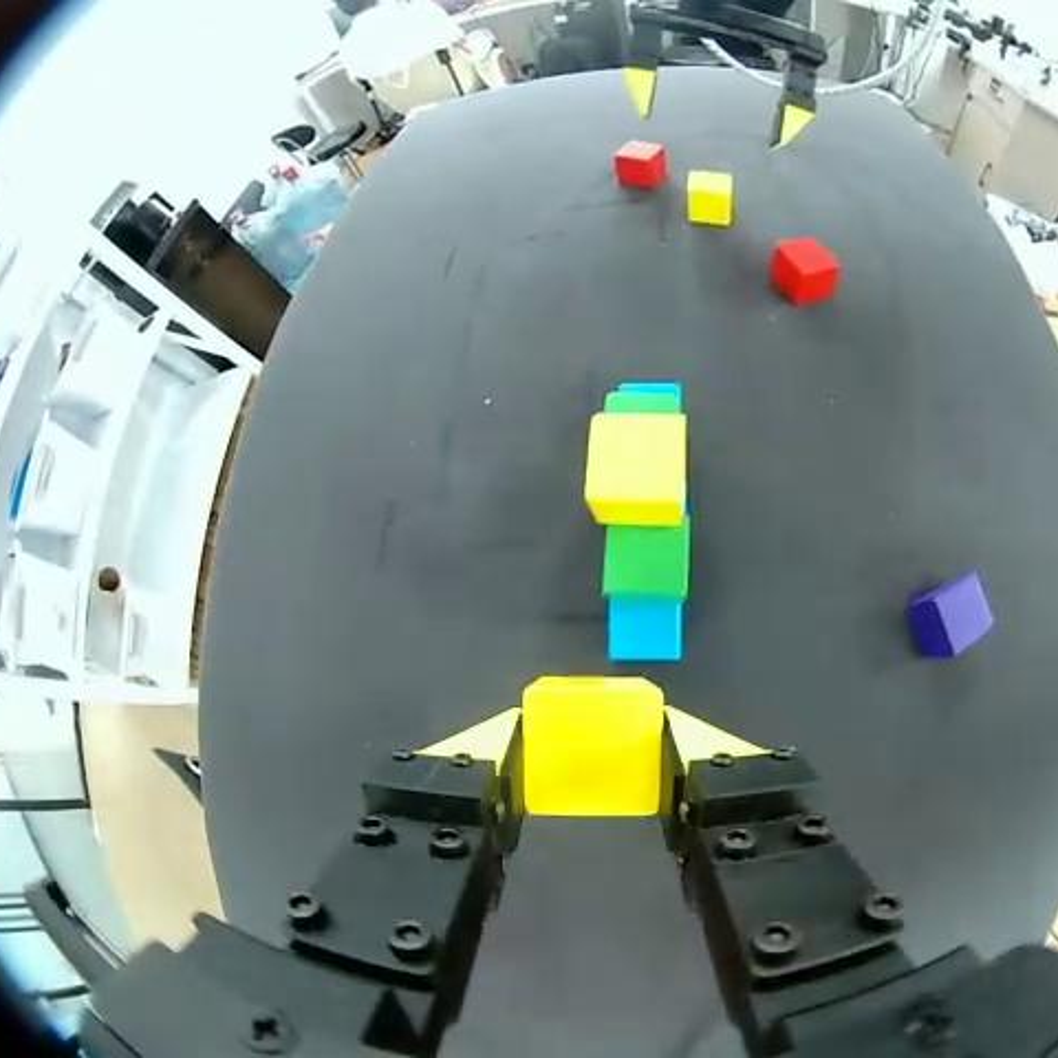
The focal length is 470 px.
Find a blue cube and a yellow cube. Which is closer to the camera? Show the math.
Blue cube: at (644, 627), depth ≈ 18.9 cm
Yellow cube: at (591, 726), depth ≈ 9.8 cm
Comparison: 9.8 < 18.9
Closer to the camera: yellow cube
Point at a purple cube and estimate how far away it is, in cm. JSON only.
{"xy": [953, 616], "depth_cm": 16.5}
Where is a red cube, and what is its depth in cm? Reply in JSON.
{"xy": [801, 270], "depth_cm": 21.8}
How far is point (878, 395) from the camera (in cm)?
22.4
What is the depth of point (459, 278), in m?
0.297
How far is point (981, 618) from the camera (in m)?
0.161
